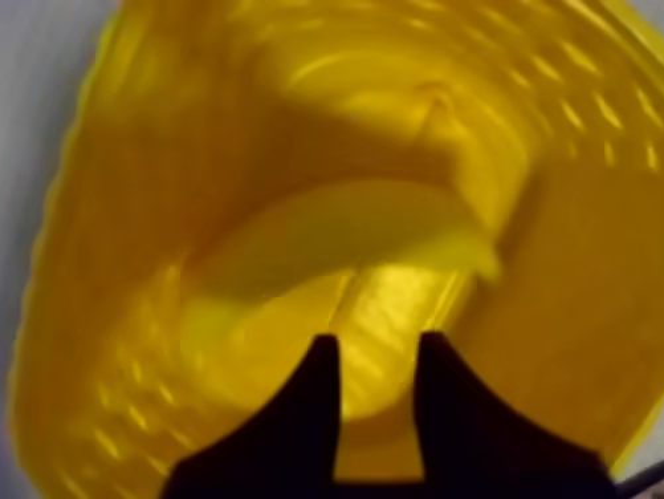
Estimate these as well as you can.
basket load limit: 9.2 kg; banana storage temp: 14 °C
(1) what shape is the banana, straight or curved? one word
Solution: Curved
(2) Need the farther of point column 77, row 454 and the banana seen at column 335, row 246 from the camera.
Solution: the banana seen at column 335, row 246
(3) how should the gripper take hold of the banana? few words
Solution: Gently, around its middle
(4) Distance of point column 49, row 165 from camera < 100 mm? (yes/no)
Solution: no
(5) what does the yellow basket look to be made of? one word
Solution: Plastic
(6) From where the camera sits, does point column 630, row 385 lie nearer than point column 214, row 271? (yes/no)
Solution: yes
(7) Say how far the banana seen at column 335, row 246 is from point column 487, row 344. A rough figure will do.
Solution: 79 mm
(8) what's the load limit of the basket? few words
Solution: 9.2 kg
